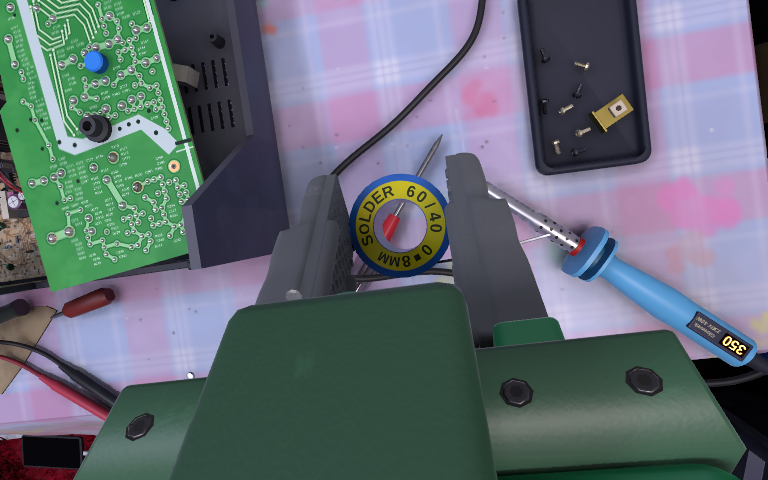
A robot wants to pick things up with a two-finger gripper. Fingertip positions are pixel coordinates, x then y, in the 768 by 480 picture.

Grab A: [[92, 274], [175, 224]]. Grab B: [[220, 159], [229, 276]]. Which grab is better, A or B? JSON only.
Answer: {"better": "B", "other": "misses"}

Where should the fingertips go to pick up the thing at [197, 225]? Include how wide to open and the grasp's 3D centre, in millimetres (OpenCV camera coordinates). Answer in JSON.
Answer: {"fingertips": [[177, 266], [268, 192]], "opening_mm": 63, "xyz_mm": [-84, -5, 232]}

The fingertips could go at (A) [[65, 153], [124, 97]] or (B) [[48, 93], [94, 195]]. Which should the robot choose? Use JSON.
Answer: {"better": "A", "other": "misses"}

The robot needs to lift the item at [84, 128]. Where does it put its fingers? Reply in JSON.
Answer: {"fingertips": [[51, 128], [146, 131]]}

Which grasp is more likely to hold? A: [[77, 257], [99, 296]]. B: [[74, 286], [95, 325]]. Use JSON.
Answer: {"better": "B", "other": "finger_hits_object"}

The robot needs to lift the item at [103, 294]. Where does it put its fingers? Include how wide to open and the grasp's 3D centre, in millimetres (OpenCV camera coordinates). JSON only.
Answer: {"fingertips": [[76, 284], [92, 326]], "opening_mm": 35, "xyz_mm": [-235, 51, 351]}

